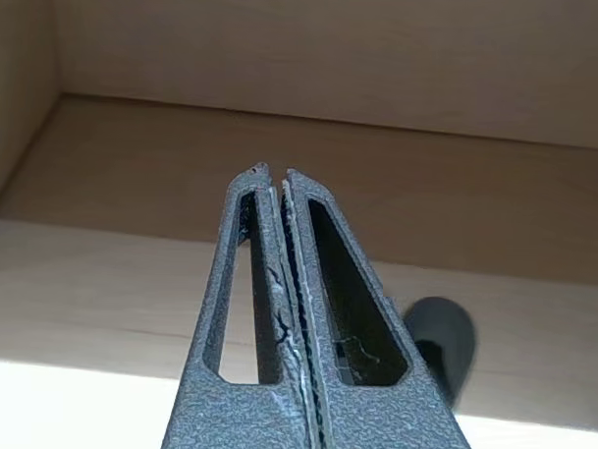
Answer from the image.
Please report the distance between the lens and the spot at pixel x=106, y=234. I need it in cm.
101.3
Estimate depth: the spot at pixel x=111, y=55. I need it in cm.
123.0
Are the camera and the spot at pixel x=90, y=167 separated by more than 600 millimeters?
yep
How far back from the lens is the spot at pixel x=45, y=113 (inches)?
47.6
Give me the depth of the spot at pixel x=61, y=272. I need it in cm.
94.3
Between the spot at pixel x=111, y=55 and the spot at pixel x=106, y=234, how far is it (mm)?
420
